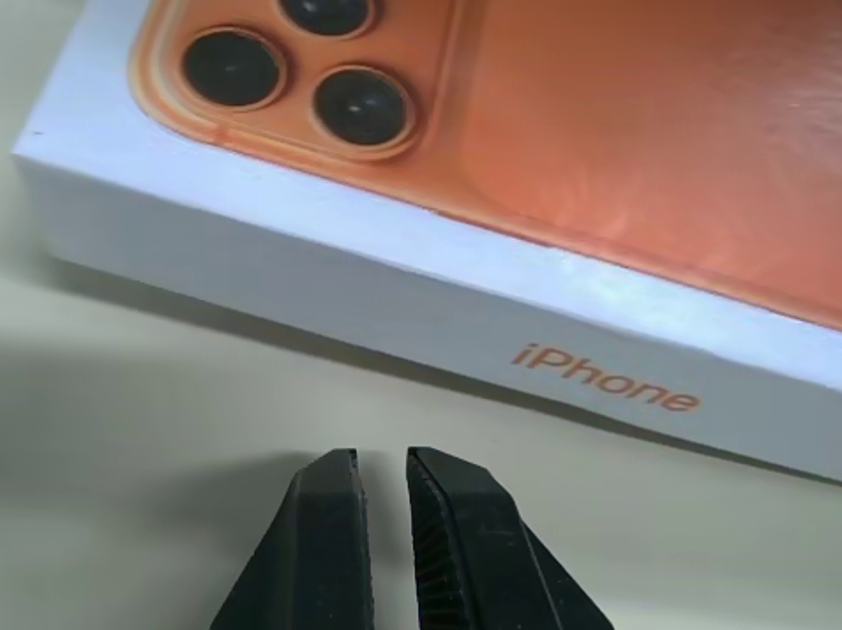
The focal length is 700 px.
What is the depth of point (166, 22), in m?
0.089
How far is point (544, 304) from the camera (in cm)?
8.7
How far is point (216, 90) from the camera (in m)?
0.087
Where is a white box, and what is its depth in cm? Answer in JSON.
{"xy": [135, 200], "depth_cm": 8.3}
